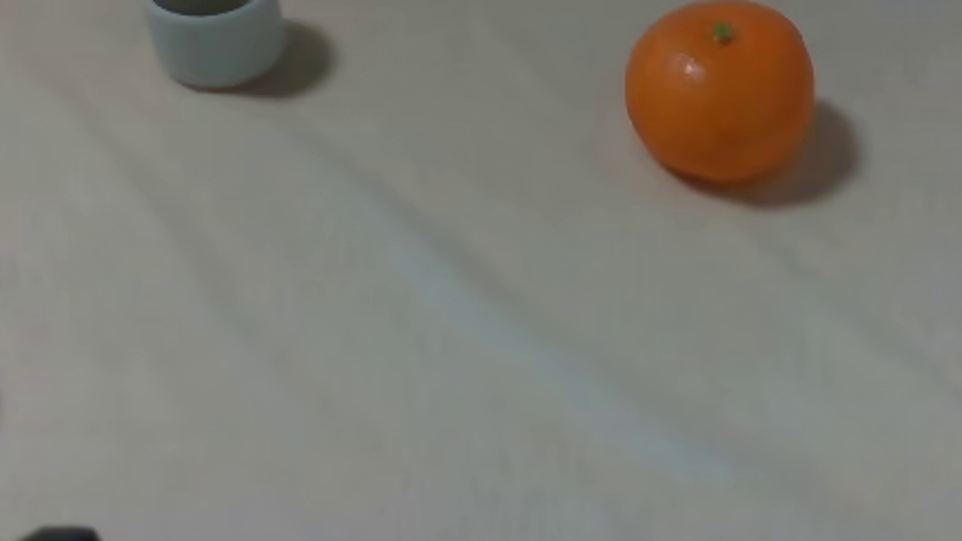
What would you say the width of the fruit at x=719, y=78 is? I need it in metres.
I'd put it at 0.073m.
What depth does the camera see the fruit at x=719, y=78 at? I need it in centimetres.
That's 51.1cm.
